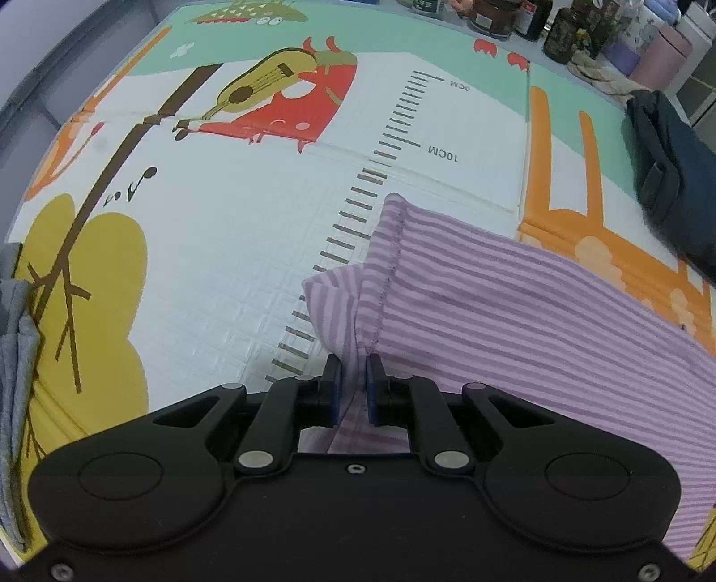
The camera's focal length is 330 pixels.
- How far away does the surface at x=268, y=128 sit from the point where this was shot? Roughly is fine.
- 11 inches
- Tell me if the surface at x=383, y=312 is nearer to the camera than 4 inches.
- no
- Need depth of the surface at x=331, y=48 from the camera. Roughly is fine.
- 13 inches
